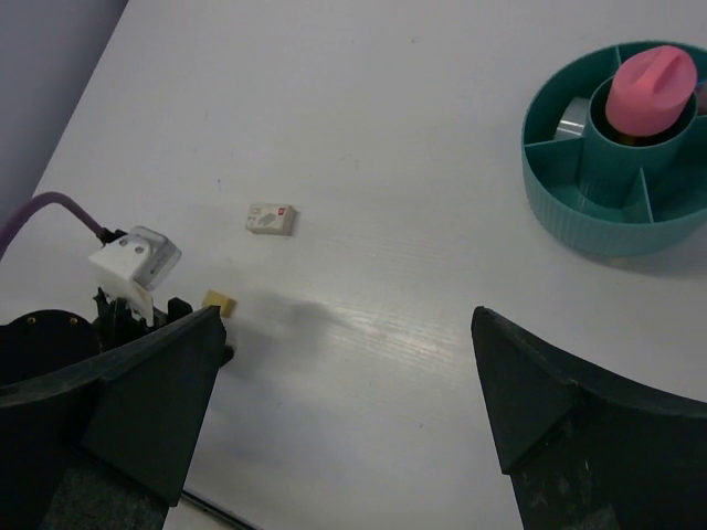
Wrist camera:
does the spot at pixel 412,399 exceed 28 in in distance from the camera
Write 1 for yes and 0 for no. 0
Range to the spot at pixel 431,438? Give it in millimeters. 372 mm
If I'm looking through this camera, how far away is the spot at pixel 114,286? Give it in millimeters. 343 mm
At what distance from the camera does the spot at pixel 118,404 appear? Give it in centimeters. 8.6 cm
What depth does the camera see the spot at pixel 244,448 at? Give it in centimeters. 43.0 cm
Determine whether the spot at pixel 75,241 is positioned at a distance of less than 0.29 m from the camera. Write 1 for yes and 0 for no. 0
